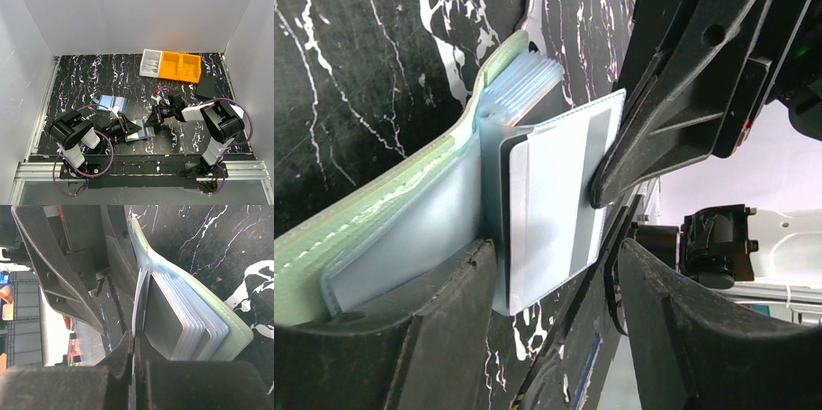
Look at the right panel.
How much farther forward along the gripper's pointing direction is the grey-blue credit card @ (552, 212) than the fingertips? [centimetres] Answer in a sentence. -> Only counting the approach direction, the grey-blue credit card @ (552, 212) is forward of the fingertip plane by 0.7 centimetres.
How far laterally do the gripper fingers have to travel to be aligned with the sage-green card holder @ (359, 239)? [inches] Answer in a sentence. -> The side offset from the fingertips to the sage-green card holder @ (359, 239) works out to 1.8 inches to the left.
